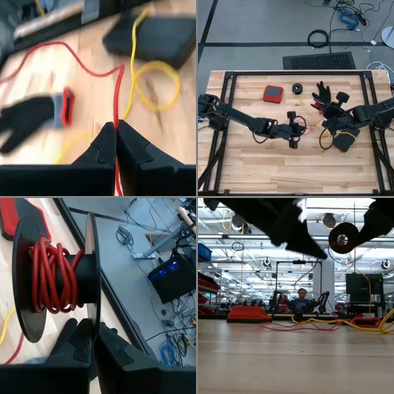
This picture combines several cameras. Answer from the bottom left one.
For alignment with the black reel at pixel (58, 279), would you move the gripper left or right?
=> Left for the black reel at pixel (58, 279).
